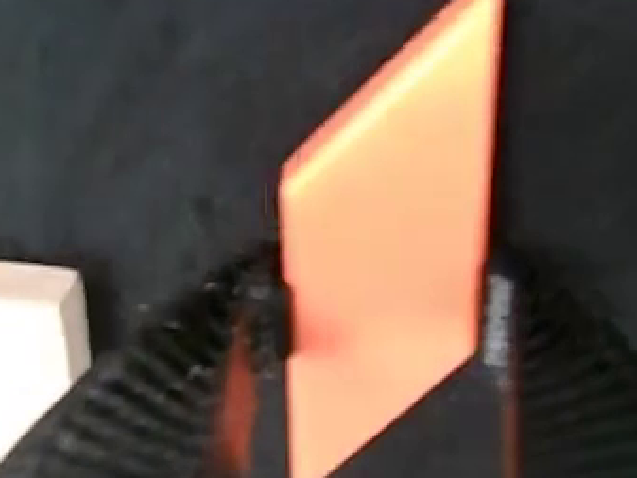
Operator: the depth at the point at column 588, row 269? Use inches.
Robot: 4.9 inches.
Operator: the depth at the orange parallelogram @ column 397, row 140? Use inches.
Robot: 4.2 inches.
Operator: the depth at the point at column 237, row 95? Use inches.
Robot: 4.5 inches.
